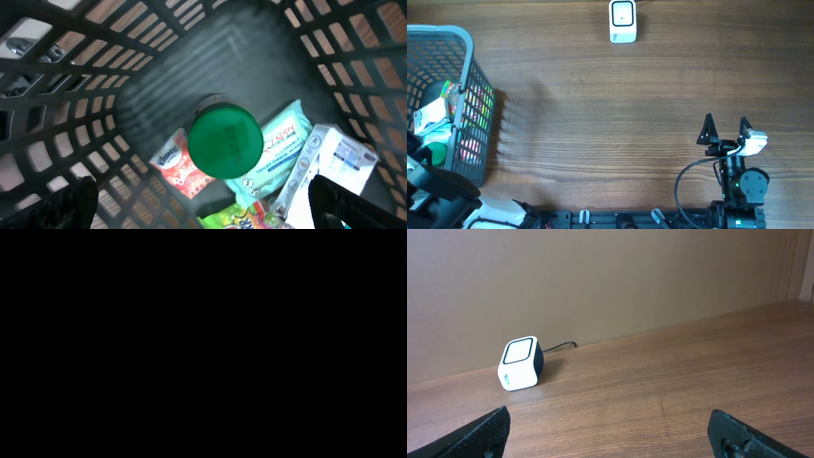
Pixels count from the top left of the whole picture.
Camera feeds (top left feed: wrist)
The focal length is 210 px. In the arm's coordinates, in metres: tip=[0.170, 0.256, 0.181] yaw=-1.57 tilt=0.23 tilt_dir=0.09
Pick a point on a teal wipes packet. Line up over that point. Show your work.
Teal wipes packet: at (283, 143)
Going straight down, the gripper lands at: (205, 134)
Gap right in the picture: about 0.090 m
Gap up in the picture: about -0.031 m
Picture right, in the arm's axes = (cos(yaw), sin(yaw)) = (cos(-1.57), sin(-1.57)) = (0.001, -1.000)
Picture up, in the arm's axes = (-sin(yaw), cos(yaw)) = (1.000, 0.001)
Move = gap right * picture right + gap up * picture up = 0.090 * (0.001, -1.000) + (-0.031) * (1.000, 0.001) = (-0.031, -0.090) m
New position = tip + move = (0.170, 0.256) + (-0.031, -0.090) = (0.139, 0.166) m
Length of the move = sqrt((-0.031)^2 + (-0.090)^2) = 0.095 m
Lined up before moving (within 0.02 m)? 0.095 >= 0.02, so no
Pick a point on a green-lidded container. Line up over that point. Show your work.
Green-lidded container: at (226, 143)
Going straight down, the gripper lands at: (205, 134)
Gap right in the picture: about 0.018 m
Gap up in the picture: about -0.008 m
Picture right, in the arm's axes = (cos(yaw), sin(yaw)) = (cos(-1.57), sin(-1.57)) = (0.001, -1.000)
Picture up, in the arm's axes = (-sin(yaw), cos(yaw)) = (1.000, 0.001)
Move = gap right * picture right + gap up * picture up = 0.018 * (0.001, -1.000) + (-0.008) * (1.000, 0.001) = (-0.008, -0.018) m
New position = tip + move = (0.170, 0.256) + (-0.008, -0.018) = (0.162, 0.238) m
Length of the move = sqrt((-0.008)^2 + (-0.018)^2) = 0.01970 m
Lined up before moving (within 0.02 m)? 0.01970 < 0.02, so yes
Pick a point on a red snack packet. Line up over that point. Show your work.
Red snack packet: at (175, 168)
Going straight down, the gripper lands at: (205, 134)
Gap right in the picture: about -0.036 m
Gap up in the picture: about -0.062 m
Picture right, in the arm's axes = (cos(yaw), sin(yaw)) = (cos(-1.57), sin(-1.57)) = (0.001, -1.000)
Picture up, in the arm's axes = (-sin(yaw), cos(yaw)) = (1.000, 0.001)
Move = gap right * picture right + gap up * picture up = -0.036 * (0.001, -1.000) + (-0.062) * (1.000, 0.001) = (-0.062, 0.036) m
New position = tip + move = (0.170, 0.256) + (-0.062, 0.036) = (0.108, 0.292) m
Length of the move = sqrt((-0.062)^2 + 0.036^2) = 0.072 m
Lined up before moving (within 0.02 m)? 0.072 >= 0.02, so no
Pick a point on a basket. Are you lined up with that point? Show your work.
Basket: at (96, 95)
Going straight down, the gripper lands at: (205, 134)
Gap right in the picture: about -0.113 m
Gap up in the picture: about 0.024 m
Picture right, in the arm's axes = (cos(yaw), sin(yaw)) = (cos(-1.57), sin(-1.57)) = (0.001, -1.000)
Picture up, in the arm's axes = (-sin(yaw), cos(yaw)) = (1.000, 0.001)
Move = gap right * picture right + gap up * picture up = -0.113 * (0.001, -1.000) + 0.024 * (1.000, 0.001) = (0.024, 0.113) m
New position = tip + move = (0.170, 0.256) + (0.024, 0.113) = (0.194, 0.369) m
Length of the move = sqrt(0.024^2 + 0.113^2) = 0.116 m
Lined up (within 0.02 m)? 0.116 >= 0.02, so no
